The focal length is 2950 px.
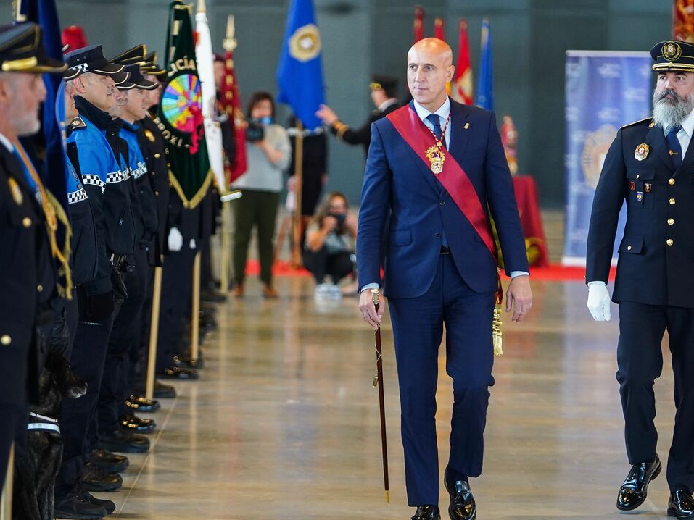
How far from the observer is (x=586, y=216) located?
109ft

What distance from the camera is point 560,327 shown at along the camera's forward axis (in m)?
23.4

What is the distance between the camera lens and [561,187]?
143 ft

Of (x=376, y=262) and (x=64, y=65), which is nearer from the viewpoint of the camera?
(x=64, y=65)

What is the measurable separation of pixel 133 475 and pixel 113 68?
5.74ft

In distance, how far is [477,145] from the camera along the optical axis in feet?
35.1

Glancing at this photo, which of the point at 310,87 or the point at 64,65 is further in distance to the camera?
the point at 310,87

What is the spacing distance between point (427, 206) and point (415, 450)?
88cm

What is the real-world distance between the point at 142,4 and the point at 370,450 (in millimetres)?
29330

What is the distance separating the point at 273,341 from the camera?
2125cm

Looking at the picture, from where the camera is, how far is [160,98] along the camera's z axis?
18374 millimetres

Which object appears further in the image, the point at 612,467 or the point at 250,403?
the point at 250,403

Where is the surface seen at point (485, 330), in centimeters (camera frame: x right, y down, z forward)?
(50, 25, 1057)

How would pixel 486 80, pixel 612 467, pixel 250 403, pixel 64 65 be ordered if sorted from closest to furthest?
pixel 64 65 < pixel 612 467 < pixel 250 403 < pixel 486 80

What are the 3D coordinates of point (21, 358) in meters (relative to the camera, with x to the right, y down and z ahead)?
(-0.83, 0.25, 7.52)

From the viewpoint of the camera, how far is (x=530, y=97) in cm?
4286

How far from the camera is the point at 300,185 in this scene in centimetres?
3082

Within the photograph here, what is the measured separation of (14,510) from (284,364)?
9948 millimetres

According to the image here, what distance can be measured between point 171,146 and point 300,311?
22.0 feet

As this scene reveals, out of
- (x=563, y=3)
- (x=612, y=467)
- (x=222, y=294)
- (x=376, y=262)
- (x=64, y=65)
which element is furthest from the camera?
(x=563, y=3)

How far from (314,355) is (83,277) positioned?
9.28 m

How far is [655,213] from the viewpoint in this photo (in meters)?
11.4

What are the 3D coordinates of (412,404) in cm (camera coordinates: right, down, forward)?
(24, 52, 1062)
